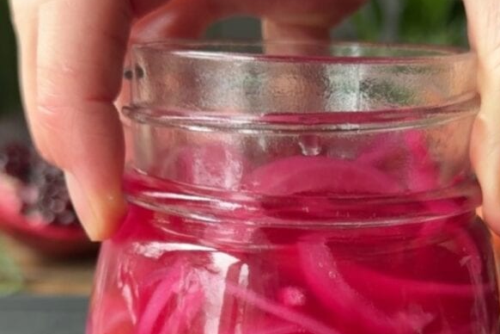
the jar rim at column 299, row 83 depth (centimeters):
29
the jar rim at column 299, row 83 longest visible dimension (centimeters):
7
